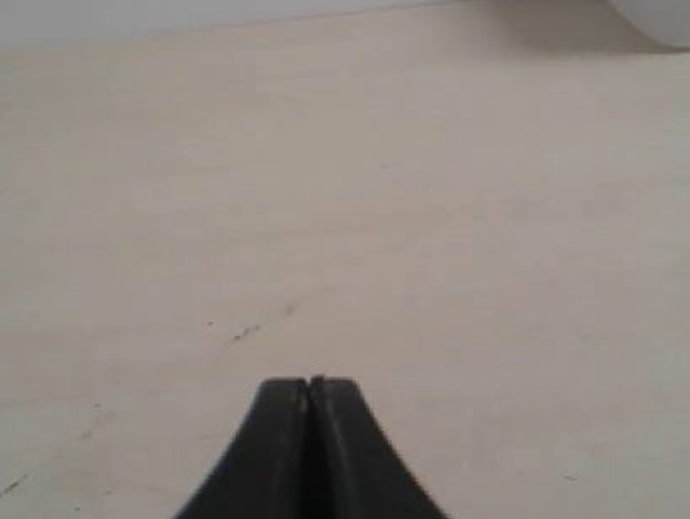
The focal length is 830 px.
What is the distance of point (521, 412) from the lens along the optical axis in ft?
1.108

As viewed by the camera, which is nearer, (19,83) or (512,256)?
(512,256)

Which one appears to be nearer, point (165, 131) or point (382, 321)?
point (382, 321)

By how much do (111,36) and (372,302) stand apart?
1.236ft

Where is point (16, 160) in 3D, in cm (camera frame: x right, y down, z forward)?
(-20.6, -6.2, 51.4)

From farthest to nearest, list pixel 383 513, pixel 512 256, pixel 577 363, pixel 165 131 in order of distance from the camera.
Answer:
pixel 165 131
pixel 512 256
pixel 577 363
pixel 383 513

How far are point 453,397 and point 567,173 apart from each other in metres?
0.177

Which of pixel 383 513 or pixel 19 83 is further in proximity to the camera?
pixel 19 83

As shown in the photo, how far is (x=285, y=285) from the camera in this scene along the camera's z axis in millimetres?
406

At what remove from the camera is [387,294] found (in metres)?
0.396

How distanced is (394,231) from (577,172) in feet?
0.369

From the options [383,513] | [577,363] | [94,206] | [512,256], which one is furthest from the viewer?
[94,206]

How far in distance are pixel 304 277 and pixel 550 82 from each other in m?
0.241

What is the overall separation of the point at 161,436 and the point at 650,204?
0.271 m

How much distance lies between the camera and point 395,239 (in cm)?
42.8

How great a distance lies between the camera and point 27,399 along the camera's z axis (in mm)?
358

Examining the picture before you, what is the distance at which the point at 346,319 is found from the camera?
0.385 m

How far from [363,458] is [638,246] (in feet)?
1.148

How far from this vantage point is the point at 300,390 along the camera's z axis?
0.365 feet

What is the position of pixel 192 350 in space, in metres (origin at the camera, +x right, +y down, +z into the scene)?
(-0.069, 0.041, 0.375)

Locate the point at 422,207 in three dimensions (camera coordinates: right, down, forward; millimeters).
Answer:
(42, -28, 448)

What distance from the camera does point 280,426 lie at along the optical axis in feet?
0.326

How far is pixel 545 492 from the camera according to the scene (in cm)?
30.9
